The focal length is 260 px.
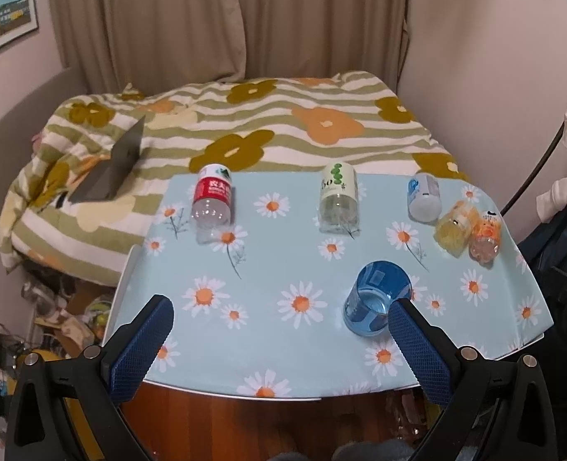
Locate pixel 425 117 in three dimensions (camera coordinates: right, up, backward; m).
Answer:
(0.759, 0.596, -1.113)

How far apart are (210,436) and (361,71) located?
1.97 m

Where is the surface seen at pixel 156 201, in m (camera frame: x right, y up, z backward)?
(-0.387, 0.086, -0.708)

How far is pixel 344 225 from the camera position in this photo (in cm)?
40.3

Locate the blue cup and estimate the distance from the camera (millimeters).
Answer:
[375, 298], 272 millimeters

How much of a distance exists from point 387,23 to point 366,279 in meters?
1.61

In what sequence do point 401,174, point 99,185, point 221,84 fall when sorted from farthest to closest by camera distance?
point 221,84 → point 99,185 → point 401,174

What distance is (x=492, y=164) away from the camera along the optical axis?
2.285 feet

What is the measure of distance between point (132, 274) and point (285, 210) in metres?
0.27

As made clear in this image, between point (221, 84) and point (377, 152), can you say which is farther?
point (221, 84)

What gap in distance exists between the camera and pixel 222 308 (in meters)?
0.32

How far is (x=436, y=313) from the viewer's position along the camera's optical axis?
306 millimetres

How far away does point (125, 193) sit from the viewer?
0.74 metres

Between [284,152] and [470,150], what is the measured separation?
0.78 meters

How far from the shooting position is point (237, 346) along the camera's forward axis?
290 mm

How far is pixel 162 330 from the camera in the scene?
95 mm

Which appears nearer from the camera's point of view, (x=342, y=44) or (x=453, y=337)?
(x=453, y=337)

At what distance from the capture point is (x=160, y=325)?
0.09 metres
